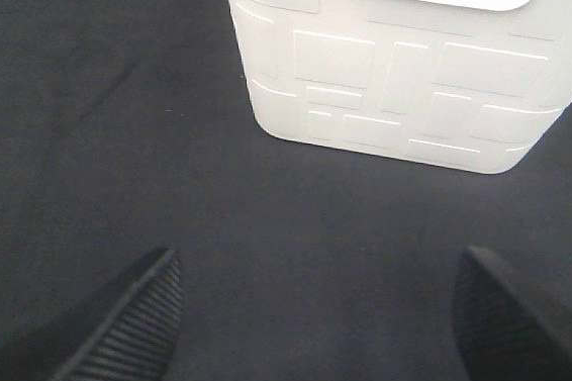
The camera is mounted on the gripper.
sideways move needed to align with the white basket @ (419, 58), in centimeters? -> right: 6.1 centimeters
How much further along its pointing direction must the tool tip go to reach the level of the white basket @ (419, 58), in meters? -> 0.182 meters
